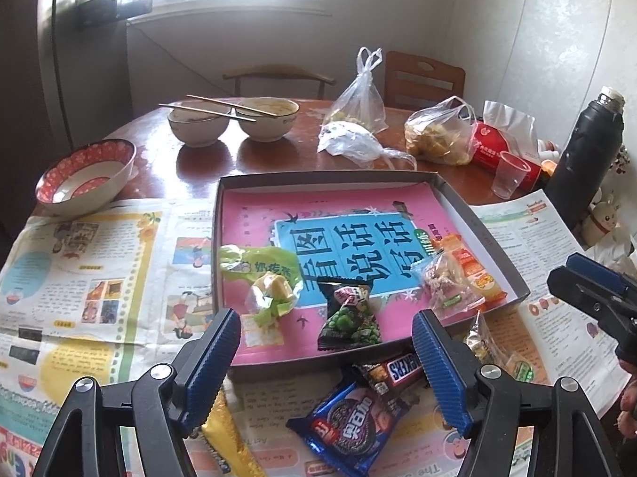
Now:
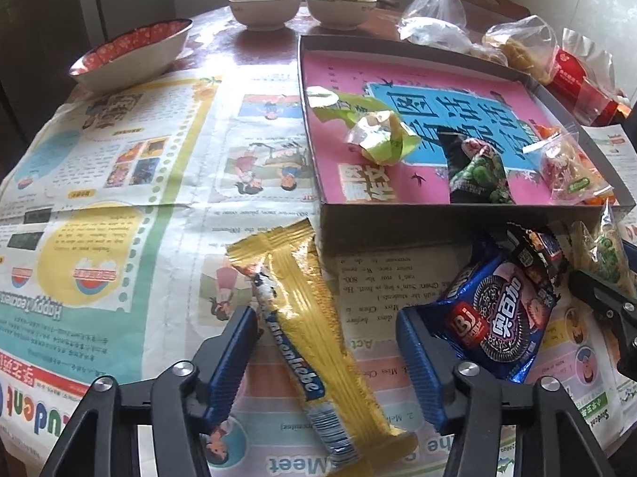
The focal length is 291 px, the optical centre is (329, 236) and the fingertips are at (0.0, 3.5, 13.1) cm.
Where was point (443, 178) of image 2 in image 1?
[323, 318]
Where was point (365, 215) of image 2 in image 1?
[250, 367]
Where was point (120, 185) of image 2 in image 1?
[93, 322]
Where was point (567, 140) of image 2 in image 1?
[449, 256]
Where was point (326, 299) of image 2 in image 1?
[228, 420]
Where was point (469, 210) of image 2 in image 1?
[326, 357]
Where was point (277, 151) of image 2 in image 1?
[202, 299]
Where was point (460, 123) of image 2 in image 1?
[351, 253]
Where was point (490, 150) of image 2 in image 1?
[355, 297]
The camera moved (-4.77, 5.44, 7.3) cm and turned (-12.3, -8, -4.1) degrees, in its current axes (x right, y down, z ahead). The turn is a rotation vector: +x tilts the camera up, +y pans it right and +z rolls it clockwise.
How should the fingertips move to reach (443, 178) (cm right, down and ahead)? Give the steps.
In image 1: (323, 318)
Lens distortion: too large to triangulate
Depth by eye ≈ 17.7 cm
Right of the camera ≈ 7.4 cm
Down from the camera ≈ -3.8 cm
Offset = (right, down, depth) - fingertips = (7.4, -3.8, 17.7) - (0.0, 3.5, 13.1) = (7.4, -7.3, 4.6) cm
Would closing now pinch that exact spot? no
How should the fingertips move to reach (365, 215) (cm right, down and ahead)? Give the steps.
In image 1: (250, 367)
Lens distortion: too large to triangulate
Depth by eye ≈ 12.3 cm
Right of the camera = (x - centre x) · depth / focal length = (365 - 329) · 12.3 / 291 = 1.5 cm
Down from the camera = (y - centre y) · depth / focal length = (215 - 236) · 12.3 / 291 = -0.9 cm
Offset = (right, down, depth) - fingertips = (1.5, -0.9, 12.3) - (0.0, 3.5, 13.1) = (1.5, -4.4, -0.8) cm
Would closing now pinch that exact spot? no
